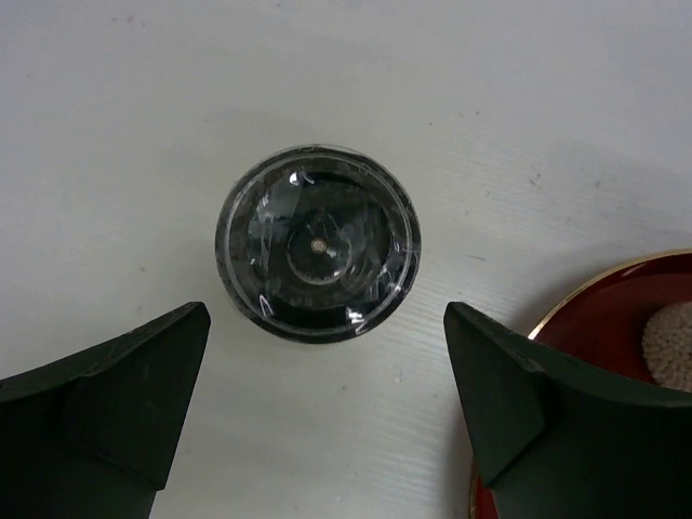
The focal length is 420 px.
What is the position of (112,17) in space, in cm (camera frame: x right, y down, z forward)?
(-15.7, -17.3, 29.0)

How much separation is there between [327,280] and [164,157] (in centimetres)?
19.7

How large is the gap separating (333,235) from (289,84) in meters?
0.197

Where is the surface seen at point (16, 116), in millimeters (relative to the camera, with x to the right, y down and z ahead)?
(-211, -98, 273)

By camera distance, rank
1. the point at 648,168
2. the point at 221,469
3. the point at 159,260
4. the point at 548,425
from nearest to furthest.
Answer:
1. the point at 548,425
2. the point at 221,469
3. the point at 159,260
4. the point at 648,168

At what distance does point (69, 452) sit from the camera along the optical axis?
0.076m

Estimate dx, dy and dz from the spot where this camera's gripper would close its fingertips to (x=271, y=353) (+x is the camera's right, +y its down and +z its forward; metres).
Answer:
(-0.034, 0.035, 0.099)

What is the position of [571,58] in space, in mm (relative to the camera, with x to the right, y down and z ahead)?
(166, -147, 296)

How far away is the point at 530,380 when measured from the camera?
0.082 metres

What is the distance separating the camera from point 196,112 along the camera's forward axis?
0.911 feet

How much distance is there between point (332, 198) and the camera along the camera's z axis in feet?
0.417

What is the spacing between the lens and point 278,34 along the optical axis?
11.48 inches

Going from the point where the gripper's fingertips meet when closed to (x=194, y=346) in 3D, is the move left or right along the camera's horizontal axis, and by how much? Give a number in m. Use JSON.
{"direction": "left", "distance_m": 0.042}

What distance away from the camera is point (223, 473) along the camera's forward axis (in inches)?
9.22

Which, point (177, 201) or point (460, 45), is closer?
point (177, 201)

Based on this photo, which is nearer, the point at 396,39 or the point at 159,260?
the point at 159,260

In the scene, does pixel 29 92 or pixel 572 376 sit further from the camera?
pixel 29 92

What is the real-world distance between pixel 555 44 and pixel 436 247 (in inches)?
6.95

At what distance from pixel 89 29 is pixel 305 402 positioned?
290mm

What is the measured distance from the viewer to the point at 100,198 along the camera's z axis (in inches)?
10.38

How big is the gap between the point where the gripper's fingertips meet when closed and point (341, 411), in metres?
0.115

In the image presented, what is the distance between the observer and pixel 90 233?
10.19 inches

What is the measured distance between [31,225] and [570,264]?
0.338 m

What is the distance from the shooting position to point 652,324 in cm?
24.7

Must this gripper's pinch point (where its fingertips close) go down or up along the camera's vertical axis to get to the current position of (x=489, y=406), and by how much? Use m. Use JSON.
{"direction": "down", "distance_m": 0.019}

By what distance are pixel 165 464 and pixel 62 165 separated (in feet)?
0.761

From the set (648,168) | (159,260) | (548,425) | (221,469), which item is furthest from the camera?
(648,168)
